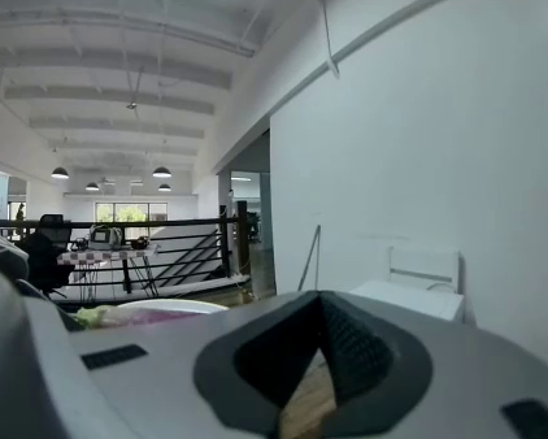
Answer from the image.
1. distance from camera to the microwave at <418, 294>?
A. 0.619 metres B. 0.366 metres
A.
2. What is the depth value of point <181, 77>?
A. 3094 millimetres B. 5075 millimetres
A.
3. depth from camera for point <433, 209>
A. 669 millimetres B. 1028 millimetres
A.
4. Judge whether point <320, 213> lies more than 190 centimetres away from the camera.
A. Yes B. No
B.
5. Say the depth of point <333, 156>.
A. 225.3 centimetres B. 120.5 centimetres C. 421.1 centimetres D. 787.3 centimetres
B.
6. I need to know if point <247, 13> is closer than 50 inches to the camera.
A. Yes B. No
B.
